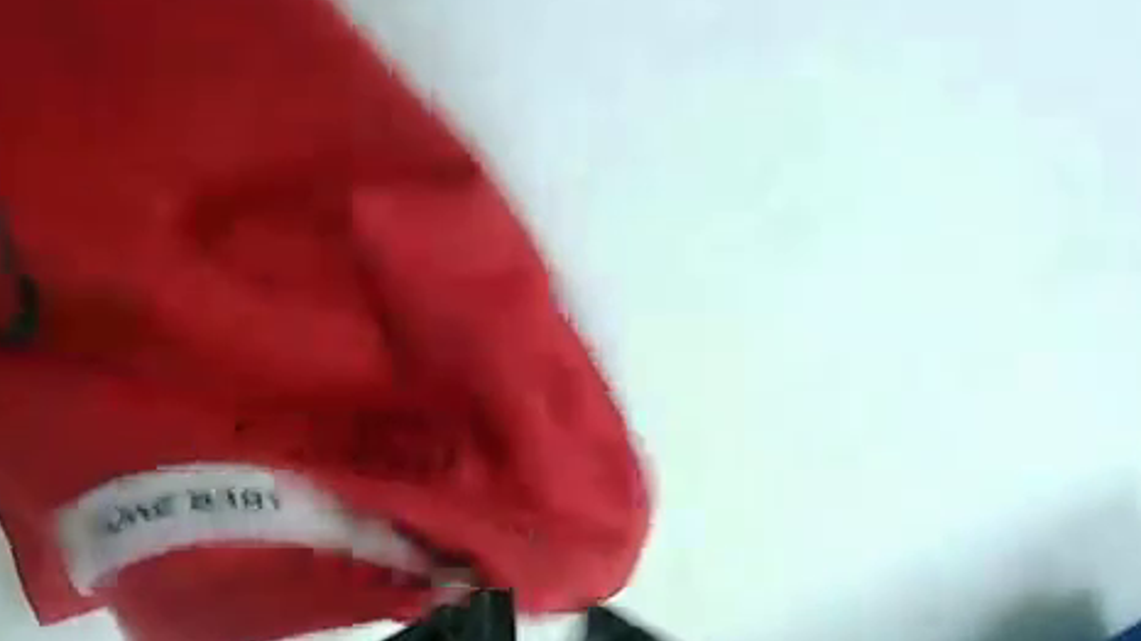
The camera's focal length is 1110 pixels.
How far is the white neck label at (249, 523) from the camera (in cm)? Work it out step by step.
Physical size ≈ 6.2 cm
Edges: (54, 535), (372, 516)
Size in the image = √((372 - 54)² + (535 - 516)²) = 319 px
Distance from the camera = focal length · physical size / size in the image = 1110 · 6.2 / 319 = 21.6 cm
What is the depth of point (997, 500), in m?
0.254
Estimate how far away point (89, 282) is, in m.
0.214
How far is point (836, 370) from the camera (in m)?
0.244
